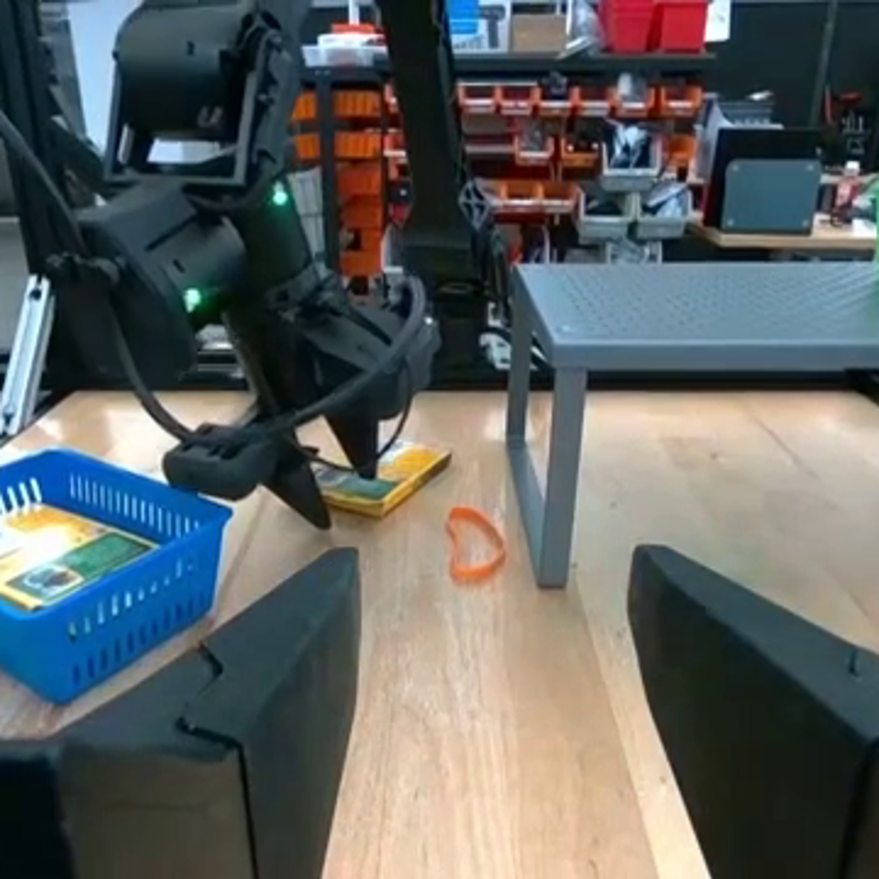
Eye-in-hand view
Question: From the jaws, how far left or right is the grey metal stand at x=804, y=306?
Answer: It's 7.8 inches right.

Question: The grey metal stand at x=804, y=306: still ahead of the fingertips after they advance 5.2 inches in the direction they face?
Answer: yep

